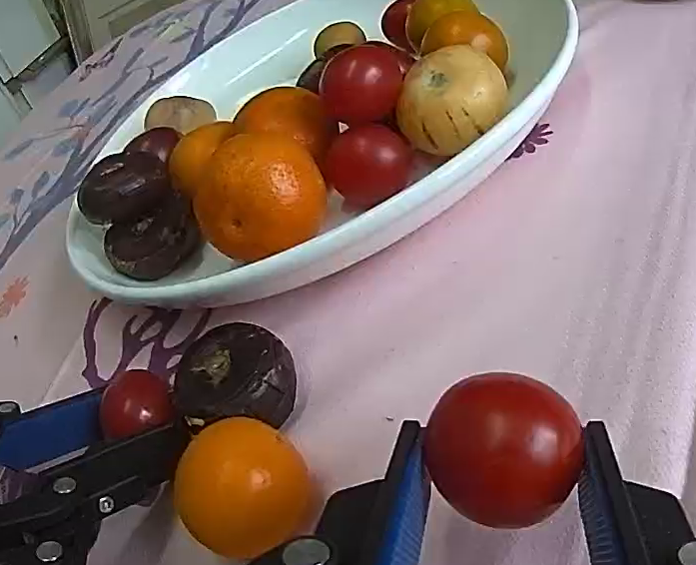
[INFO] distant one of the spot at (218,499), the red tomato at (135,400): the red tomato at (135,400)
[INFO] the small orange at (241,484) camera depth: 14.5 centimetres
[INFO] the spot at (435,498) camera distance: 15.1 centimetres
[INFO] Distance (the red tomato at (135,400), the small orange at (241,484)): 6.3 centimetres
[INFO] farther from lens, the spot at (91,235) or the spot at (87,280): the spot at (91,235)
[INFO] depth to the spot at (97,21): 134.4 centimetres
